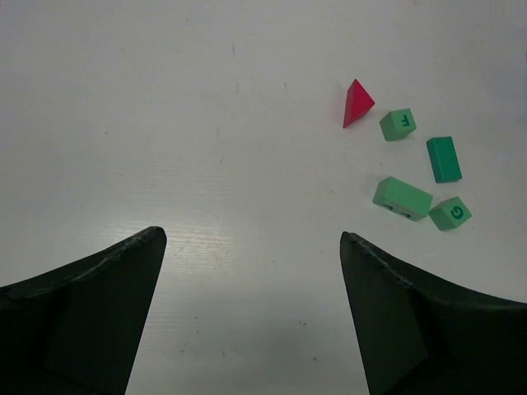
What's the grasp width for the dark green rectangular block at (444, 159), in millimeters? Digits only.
33

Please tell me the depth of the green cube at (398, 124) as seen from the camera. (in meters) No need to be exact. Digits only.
0.40

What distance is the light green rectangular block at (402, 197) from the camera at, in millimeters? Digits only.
380

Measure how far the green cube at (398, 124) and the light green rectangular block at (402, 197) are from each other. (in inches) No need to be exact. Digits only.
4

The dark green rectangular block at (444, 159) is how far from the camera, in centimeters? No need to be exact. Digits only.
42

